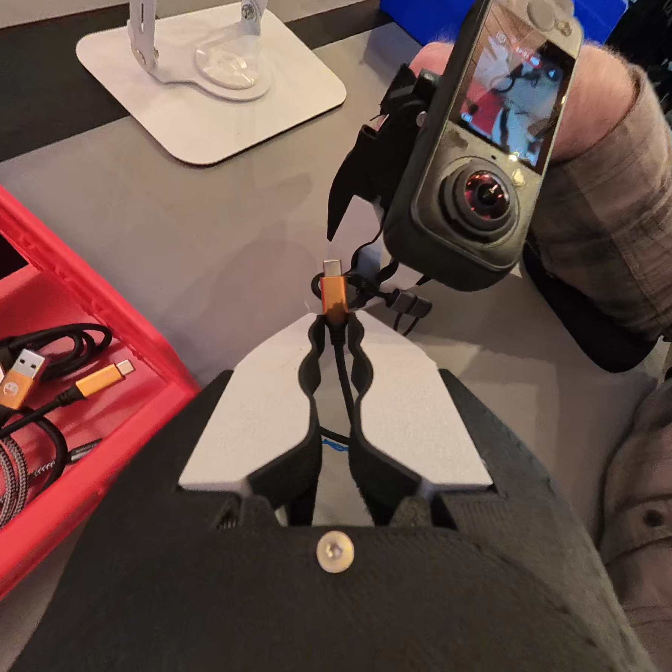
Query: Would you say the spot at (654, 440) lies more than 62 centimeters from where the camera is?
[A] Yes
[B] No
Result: B
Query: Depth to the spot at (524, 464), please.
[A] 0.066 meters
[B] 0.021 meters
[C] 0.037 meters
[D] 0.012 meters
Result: A
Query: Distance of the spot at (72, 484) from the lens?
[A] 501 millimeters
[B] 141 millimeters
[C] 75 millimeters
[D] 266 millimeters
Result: B
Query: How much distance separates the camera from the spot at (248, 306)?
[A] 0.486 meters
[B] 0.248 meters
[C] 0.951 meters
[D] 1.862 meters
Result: B
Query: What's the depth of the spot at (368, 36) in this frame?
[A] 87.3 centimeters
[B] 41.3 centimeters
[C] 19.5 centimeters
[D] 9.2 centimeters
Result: B
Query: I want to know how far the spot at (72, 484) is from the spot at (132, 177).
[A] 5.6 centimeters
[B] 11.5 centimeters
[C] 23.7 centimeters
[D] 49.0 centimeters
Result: C
